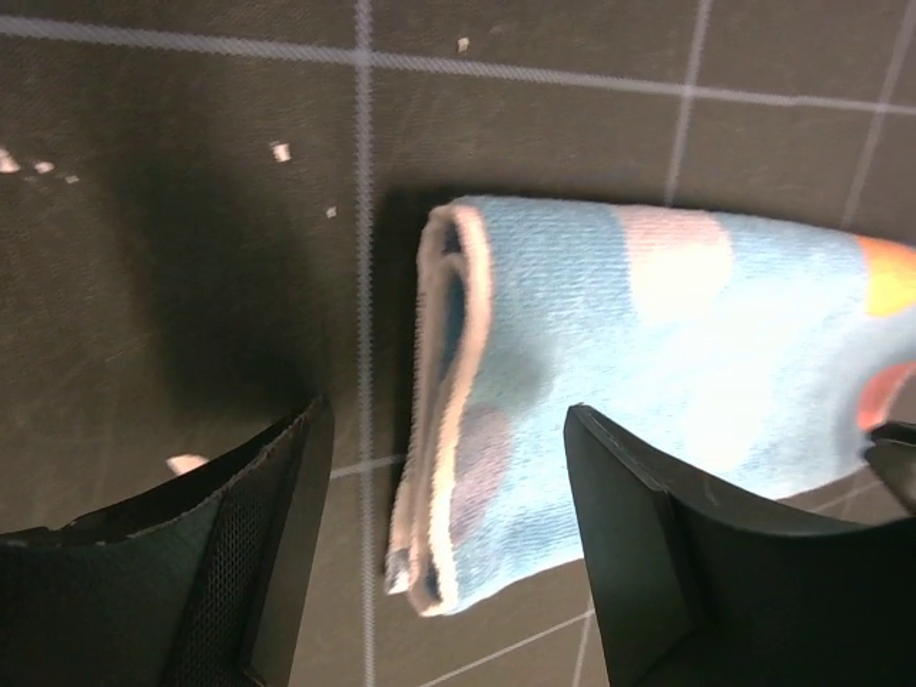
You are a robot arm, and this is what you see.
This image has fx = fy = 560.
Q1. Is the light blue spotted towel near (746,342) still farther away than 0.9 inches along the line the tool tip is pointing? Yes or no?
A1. yes

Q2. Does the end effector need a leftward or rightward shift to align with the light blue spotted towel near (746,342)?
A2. Going by the photo, right.

